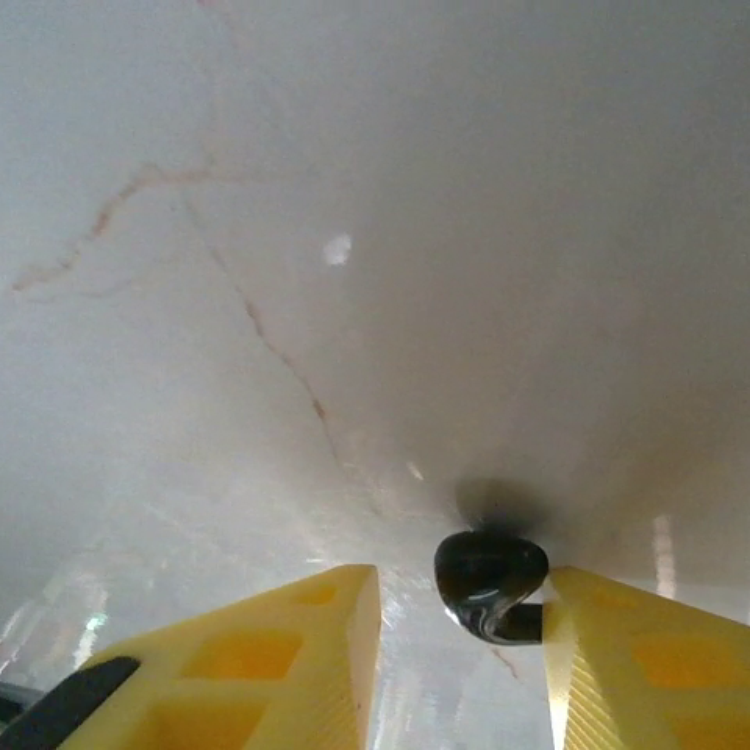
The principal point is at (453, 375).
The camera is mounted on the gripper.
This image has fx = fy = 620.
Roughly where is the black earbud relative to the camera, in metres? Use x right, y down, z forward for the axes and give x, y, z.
(0.005, 0.027, 0.083)
